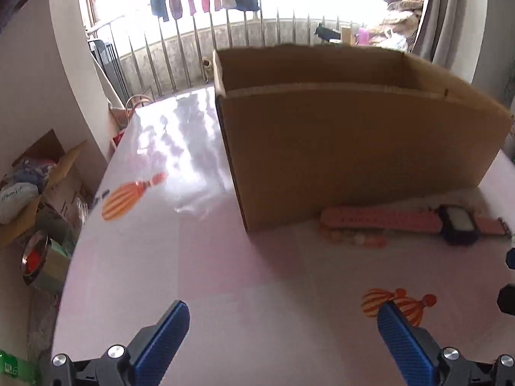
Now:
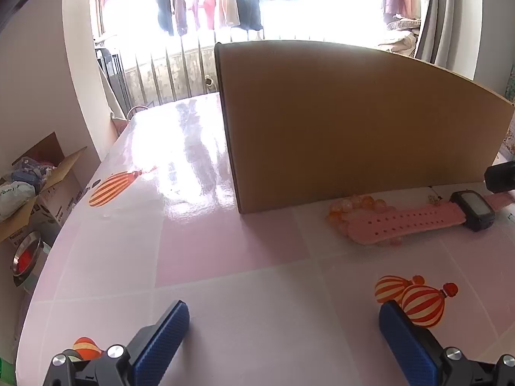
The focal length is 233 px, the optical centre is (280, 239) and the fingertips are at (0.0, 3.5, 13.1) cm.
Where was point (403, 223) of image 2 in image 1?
[391, 238]
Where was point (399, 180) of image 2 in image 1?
[390, 195]
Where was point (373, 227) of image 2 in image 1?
[364, 243]
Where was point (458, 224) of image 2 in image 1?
[443, 238]
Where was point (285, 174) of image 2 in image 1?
[285, 199]
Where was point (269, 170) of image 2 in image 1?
[270, 196]
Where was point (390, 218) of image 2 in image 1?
[380, 234]
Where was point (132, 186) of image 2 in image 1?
[142, 200]
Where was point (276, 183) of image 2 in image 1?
[277, 206]
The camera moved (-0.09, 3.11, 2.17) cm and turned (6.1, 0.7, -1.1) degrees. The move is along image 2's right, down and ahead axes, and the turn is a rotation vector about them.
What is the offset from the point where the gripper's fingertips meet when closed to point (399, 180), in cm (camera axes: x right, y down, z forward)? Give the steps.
In image 1: (390, 195)
Lens distortion: large, but it mostly cancels out here
Without the rotation = (390, 195) rotated by (-6.1, -0.7, 1.1) degrees = (386, 222)
Shift in y = 222 − 180 = 42 px
Pixels from centre = 222 − 239 = -17 px
Depth = (focal length × move down − pixels from centre × move ahead) / shift = (233 × 3.11 − (-17) × 2.17) / 42 = (724.63 − (-36.89)) / 42 = 761.52 / 42 = 18.1 cm
Right of the camera ≈ 10.5 cm
Down from the camera ≈ -5.2 cm
From the fingertips = (right, down, depth) − fingertips = (10.5, -5.2, 18.1) − (0.0, 3.5, 13.1) = (10.5, -8.7, 5.0) cm
Would closing now pinch that exact spot? no
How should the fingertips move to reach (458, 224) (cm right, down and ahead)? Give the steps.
In image 1: (443, 238)
Lens distortion: too large to triangulate
Estimated depth ≈ 14.4 cm
Right of the camera ≈ 14.1 cm
Down from the camera ≈ -1.2 cm
From the fingertips = (right, down, depth) − fingertips = (14.1, -1.2, 14.4) − (0.0, 3.5, 13.1) = (14.1, -4.7, 1.3) cm
Would closing now pinch that exact spot? no
